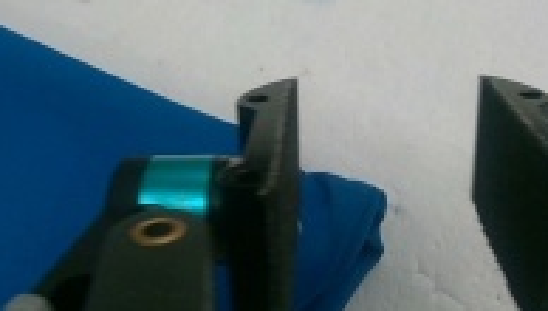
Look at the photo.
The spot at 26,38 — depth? 0.183 metres
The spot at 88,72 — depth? 0.173 metres
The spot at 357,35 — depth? 0.174 metres
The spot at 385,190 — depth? 0.147 metres
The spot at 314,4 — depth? 0.182 metres
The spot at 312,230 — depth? 0.126 metres
